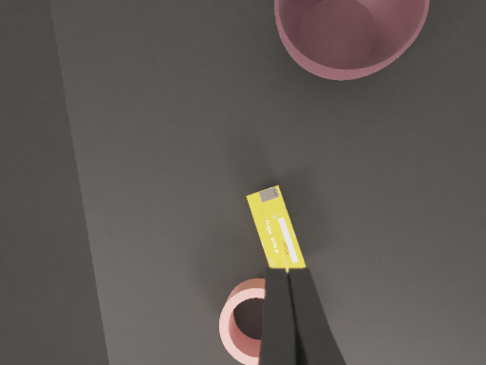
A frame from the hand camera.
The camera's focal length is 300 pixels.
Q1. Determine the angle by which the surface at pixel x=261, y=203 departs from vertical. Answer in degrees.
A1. 90°

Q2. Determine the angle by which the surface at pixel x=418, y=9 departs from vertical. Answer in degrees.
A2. 7°

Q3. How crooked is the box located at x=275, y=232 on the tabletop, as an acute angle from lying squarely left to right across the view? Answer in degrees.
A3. 72°

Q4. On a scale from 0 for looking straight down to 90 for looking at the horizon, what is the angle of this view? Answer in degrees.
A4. 7°

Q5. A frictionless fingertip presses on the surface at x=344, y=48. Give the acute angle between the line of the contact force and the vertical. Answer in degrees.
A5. 0°

